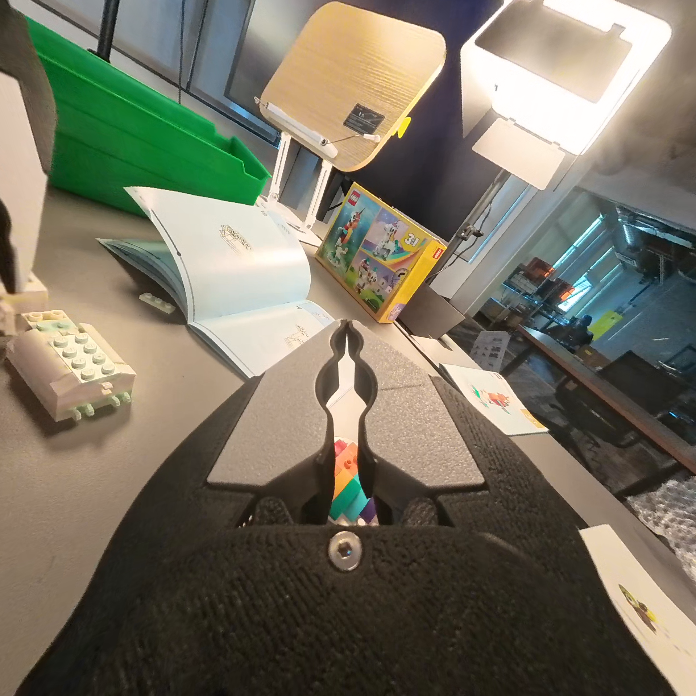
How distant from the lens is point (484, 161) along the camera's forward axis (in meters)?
1.899

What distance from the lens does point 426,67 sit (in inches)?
17.42

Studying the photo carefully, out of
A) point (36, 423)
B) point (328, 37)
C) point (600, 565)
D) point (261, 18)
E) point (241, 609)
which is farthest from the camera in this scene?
point (261, 18)

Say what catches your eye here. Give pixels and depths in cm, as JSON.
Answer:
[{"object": "leaflet", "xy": [493, 399], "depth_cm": 44.6}, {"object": "book stand", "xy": [354, 83], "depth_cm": 50.2}, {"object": "loose pale green plate", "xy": [157, 303], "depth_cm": 22.6}, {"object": "open instruction booklet", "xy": [233, 256], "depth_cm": 26.6}]

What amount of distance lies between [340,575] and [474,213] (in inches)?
31.37

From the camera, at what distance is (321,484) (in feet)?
0.253

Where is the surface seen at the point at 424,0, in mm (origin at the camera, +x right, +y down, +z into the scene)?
(322, -1459, 1225)

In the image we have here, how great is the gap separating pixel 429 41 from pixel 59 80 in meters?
0.485

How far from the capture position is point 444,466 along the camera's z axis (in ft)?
0.223

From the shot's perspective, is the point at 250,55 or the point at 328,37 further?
the point at 250,55

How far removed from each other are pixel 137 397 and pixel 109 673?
0.154m

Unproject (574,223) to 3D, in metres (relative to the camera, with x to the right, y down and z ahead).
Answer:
(3.784, -2.084, 4.873)

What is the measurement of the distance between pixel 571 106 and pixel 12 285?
0.614 m

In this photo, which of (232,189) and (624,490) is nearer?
(232,189)

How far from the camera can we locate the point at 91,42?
1.796 m

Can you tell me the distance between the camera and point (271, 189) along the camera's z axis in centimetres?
65.1

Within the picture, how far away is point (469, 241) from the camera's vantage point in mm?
4604

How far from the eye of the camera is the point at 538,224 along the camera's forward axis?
4462 mm
